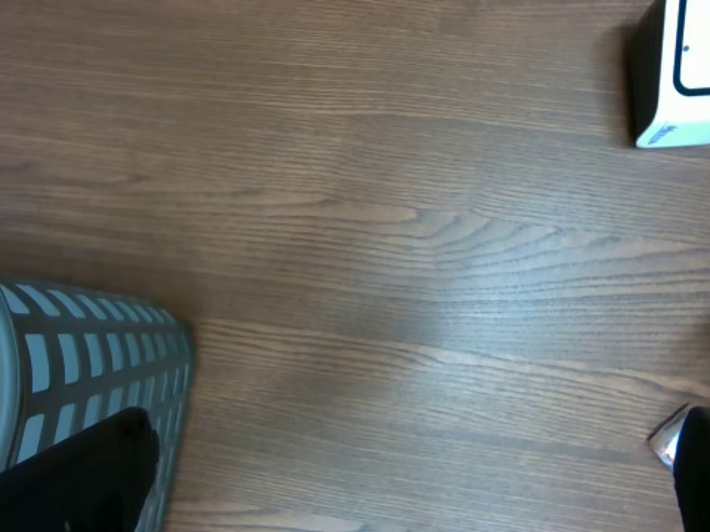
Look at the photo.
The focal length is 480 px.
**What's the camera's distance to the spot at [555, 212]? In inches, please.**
16.9 inches

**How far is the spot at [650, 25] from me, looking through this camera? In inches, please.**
15.1 inches

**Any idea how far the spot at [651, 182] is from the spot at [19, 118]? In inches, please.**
23.9 inches

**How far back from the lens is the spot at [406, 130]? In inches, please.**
17.7 inches

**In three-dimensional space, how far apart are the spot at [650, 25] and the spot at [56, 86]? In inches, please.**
21.6 inches

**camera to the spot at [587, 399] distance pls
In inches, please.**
16.3 inches

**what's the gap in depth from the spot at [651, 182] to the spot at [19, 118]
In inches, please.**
2.6 inches

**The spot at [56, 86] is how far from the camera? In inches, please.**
19.2 inches

